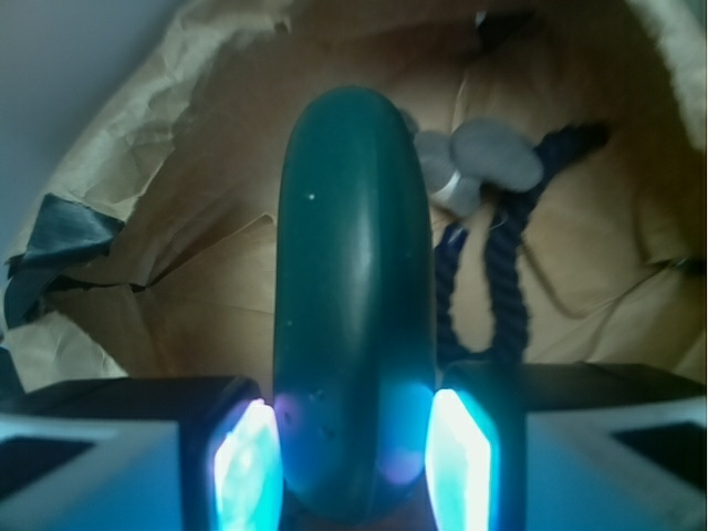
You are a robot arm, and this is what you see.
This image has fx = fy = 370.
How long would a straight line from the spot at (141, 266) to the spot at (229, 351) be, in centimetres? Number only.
6.6

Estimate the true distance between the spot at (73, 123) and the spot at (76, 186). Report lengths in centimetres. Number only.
16.4

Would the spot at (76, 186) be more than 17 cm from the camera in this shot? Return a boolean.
False

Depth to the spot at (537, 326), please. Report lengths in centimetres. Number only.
19.2

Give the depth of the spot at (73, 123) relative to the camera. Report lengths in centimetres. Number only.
22.0

